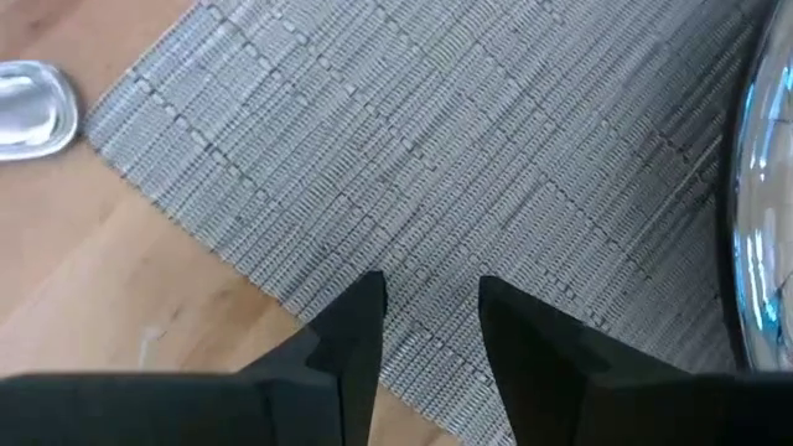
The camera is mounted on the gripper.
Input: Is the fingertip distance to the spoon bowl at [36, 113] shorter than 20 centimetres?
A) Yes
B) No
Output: A
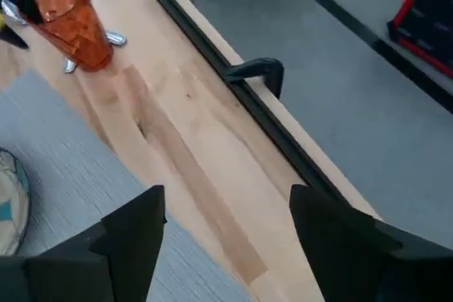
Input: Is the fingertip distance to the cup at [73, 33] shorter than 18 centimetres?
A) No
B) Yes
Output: A
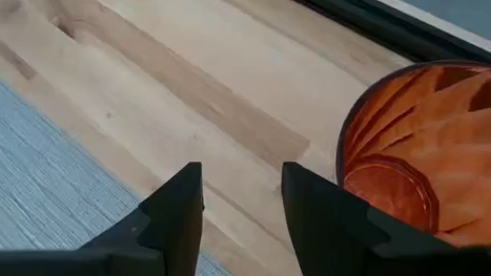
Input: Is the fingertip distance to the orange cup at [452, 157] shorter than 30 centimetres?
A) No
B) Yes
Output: B
